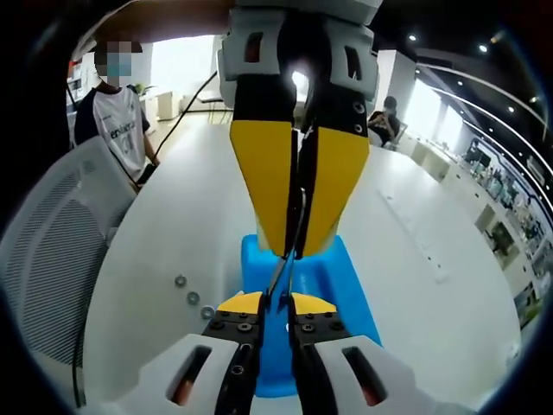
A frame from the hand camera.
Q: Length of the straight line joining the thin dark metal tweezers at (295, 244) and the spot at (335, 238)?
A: 17.0 centimetres
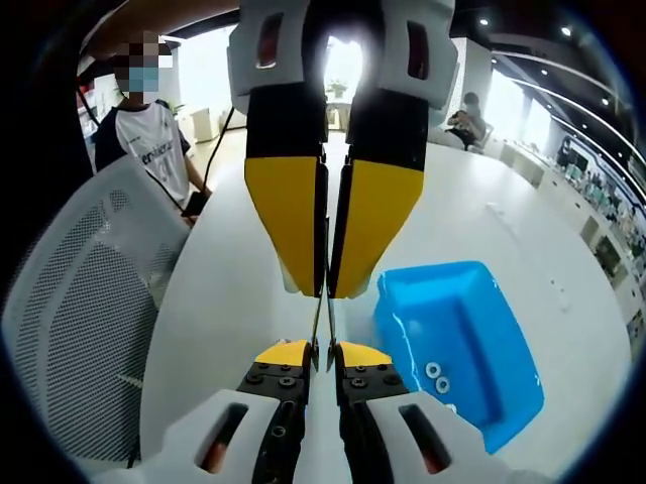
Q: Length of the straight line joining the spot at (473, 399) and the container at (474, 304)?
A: 10.0 centimetres
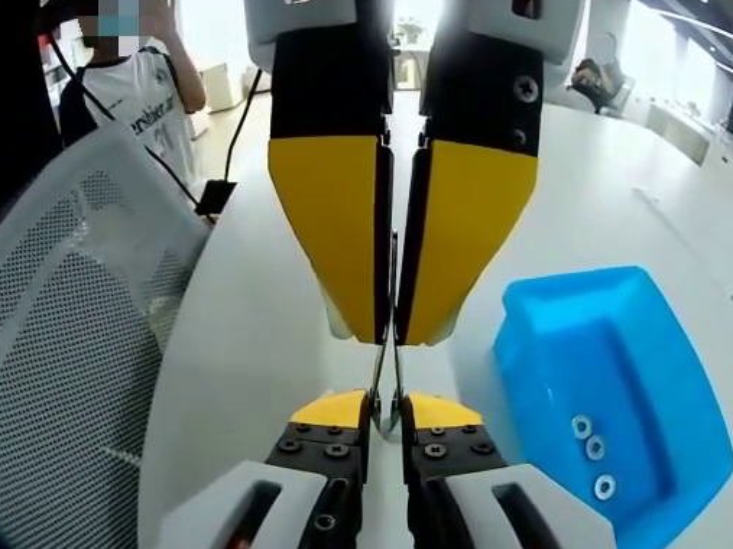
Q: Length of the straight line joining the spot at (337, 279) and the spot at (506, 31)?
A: 6.1 centimetres
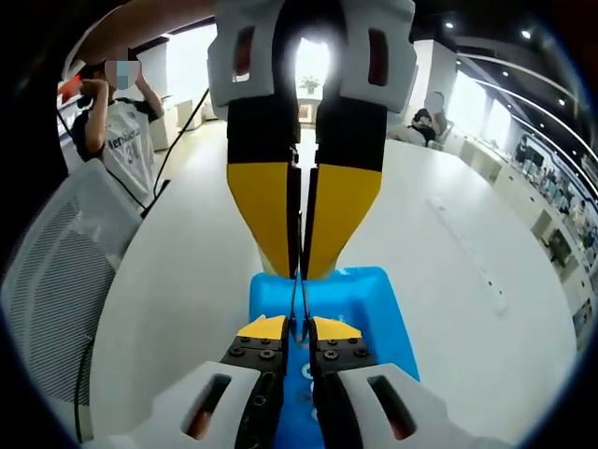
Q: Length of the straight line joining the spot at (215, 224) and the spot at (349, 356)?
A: 26.4 centimetres
